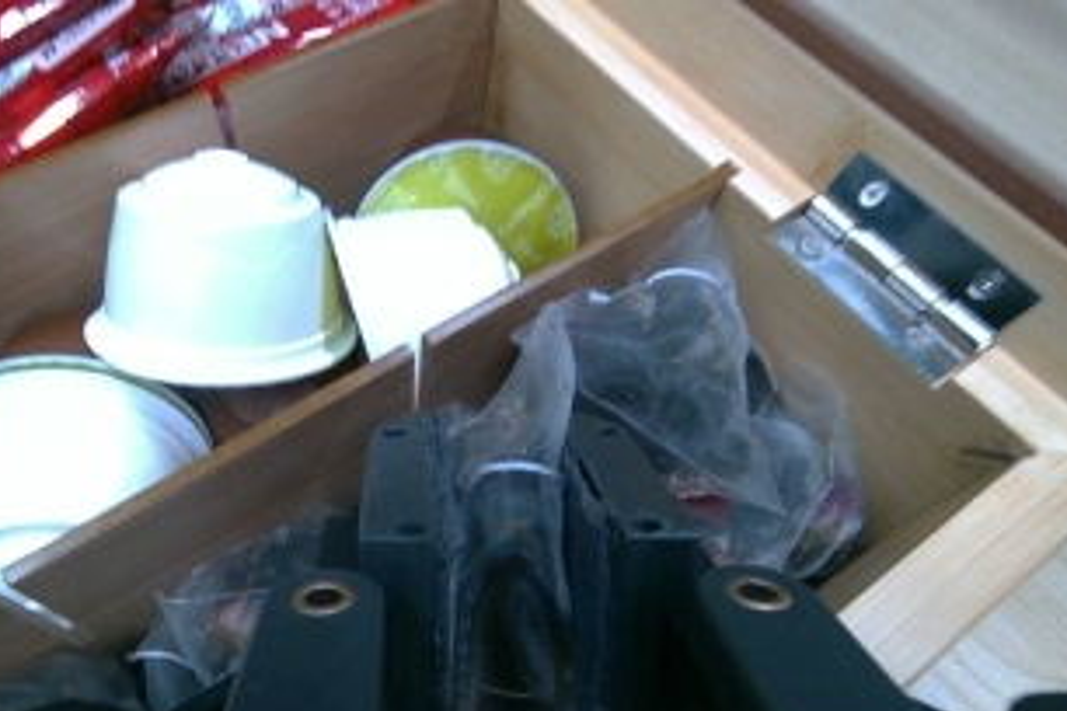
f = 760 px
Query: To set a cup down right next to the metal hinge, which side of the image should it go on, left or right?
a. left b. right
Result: b. right
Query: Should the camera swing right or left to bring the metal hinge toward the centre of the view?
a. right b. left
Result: a. right
